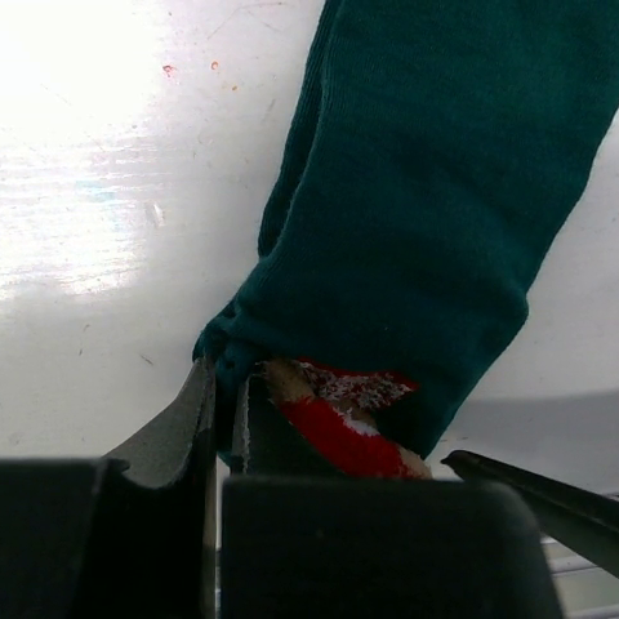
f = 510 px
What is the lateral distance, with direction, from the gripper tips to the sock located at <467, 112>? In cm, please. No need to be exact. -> 6 cm to the right
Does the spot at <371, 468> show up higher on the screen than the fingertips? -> no
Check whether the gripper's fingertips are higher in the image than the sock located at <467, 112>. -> no
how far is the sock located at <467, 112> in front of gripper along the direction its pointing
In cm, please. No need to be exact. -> 4 cm
